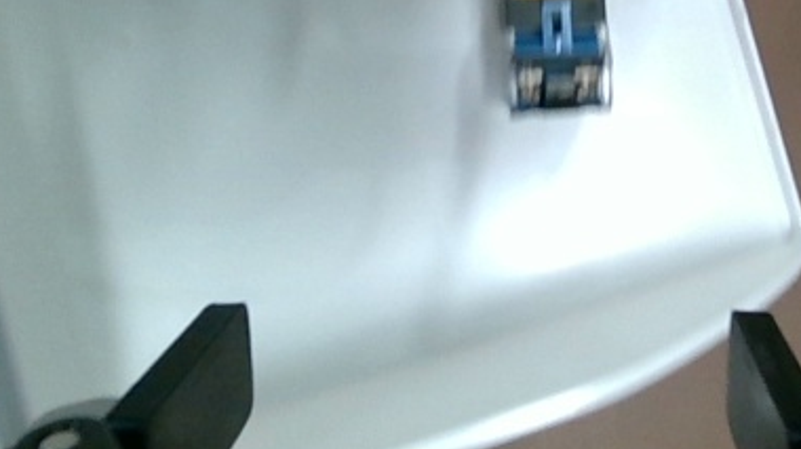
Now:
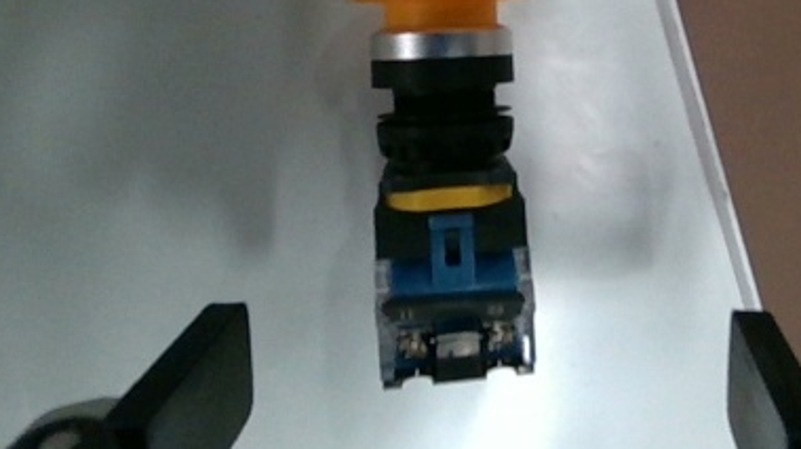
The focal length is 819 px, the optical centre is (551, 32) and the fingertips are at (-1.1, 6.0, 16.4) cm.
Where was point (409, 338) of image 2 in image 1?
[528, 83]
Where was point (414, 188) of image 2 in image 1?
out of view
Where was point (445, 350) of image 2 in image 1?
[551, 94]
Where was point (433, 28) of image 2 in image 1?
out of view
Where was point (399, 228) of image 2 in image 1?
[522, 6]
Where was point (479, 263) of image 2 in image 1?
[574, 32]
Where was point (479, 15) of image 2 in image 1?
out of view
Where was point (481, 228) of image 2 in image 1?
[576, 10]
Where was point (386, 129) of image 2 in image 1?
out of view
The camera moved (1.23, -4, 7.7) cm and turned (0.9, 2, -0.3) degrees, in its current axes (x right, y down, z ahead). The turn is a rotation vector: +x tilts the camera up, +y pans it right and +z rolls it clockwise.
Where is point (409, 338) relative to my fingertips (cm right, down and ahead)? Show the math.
In image 1: (528, 83)
Lens distortion: small
Corrected for the turn = (528, 83) rotated by (-0.9, -2, 0.3) degrees = (499, 96)
Disparity in y = 96 - 338 = -242 px
Pixels from centre = 96 - 32 = 64 px
Depth = (focal length × move down - pixels from centre × move ahead) / disparity = (819 × (-4) - 64 × 7.7) / (-242) = (-3276 - 492.8) / (-242) = -3768.8 / (-242) = 15.6 cm
Right of the camera = (x - centre x) × depth / focal length = (409 - 551) × 15.6 / 819 = -2.7 cm
Down from the camera = (y - centre y) × depth / focal length = (338 - 32) × 15.6 / 819 = 5.8 cm
Offset = (right, down, depth) - fingertips = (-2.7, 5.8, 15.6) - (-1.1, 6.0, 16.4) = (-1.6, -0.2, -0.8) cm
Between the fingers? yes
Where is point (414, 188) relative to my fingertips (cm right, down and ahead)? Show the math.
In image 1: out of view, so can't triangulate
Depth ≈ 15.7 cm
Right of the camera = (x - centre x) × depth / focal length = (414 - 551) × 15.7 / 819 = -2.6 cm
Down from the camera = (y - centre y) × depth / focal length = (188 - 32) × 15.7 / 819 = 3.0 cm
Offset = (right, down, depth) - fingertips = (-2.6, 3.0, 15.7) - (-1.1, 6.0, 16.4) = (-1.5, -3.0, -0.7) cm
Between the fingers? no
